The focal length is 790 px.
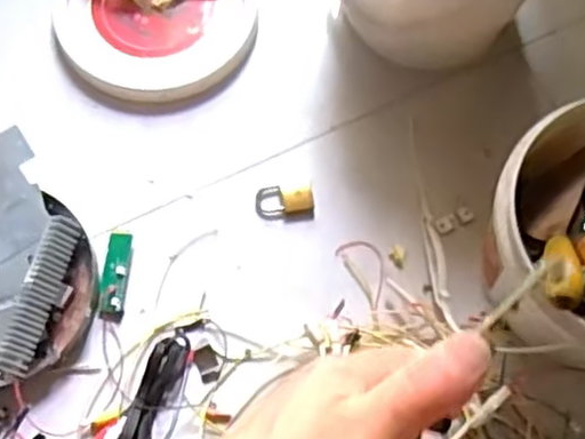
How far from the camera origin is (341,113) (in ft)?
2.77

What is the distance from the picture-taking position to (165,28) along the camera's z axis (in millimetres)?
874

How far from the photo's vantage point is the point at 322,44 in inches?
34.21

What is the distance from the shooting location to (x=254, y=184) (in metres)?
0.82

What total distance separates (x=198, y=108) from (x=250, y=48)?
0.09 m

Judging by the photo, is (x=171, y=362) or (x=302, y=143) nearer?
(x=171, y=362)

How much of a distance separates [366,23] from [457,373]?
0.58 metres

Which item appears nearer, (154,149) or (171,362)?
(171,362)

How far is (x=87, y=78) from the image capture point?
2.774 feet

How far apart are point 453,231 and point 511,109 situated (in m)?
0.15

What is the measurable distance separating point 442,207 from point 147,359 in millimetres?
332

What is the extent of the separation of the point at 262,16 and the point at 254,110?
0.11 meters

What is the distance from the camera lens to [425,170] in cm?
82.3

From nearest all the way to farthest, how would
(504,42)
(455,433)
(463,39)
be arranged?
(455,433) < (463,39) < (504,42)

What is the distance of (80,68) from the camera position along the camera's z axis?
33.41 inches

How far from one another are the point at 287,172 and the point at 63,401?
316mm

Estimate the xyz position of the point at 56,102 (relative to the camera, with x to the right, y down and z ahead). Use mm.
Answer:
(-249, -123, 824)

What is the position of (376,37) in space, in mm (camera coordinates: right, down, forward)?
(87, -189, 814)

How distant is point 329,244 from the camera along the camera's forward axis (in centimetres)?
79.8

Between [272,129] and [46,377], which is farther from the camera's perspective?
[272,129]

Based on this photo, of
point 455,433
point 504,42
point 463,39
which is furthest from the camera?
point 504,42

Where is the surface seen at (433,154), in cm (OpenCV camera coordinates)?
(14.8, -6.8, 82.7)

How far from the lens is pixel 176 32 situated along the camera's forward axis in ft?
2.86
